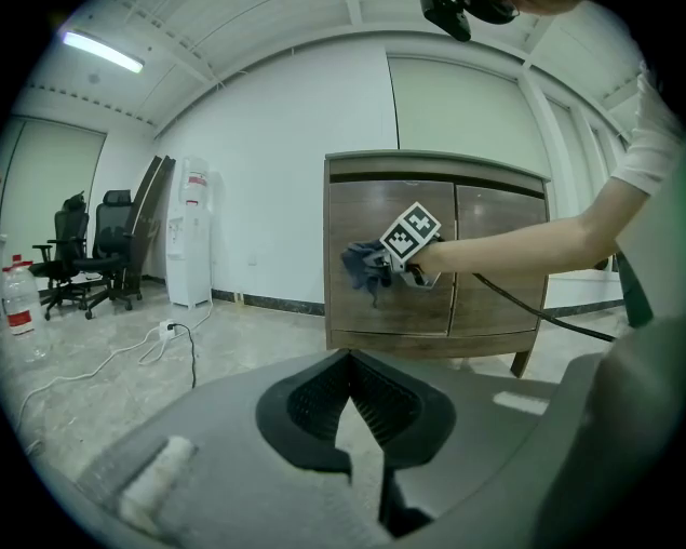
| point x=449, y=326 distance from lens | 42.2 cm |
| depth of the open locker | No open locker in this image |
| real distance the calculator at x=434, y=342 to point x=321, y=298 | Not in this picture |
| viewer distance to point x=217, y=316 | 97.5 cm |
| pixel of the cloth | x=365, y=266 |
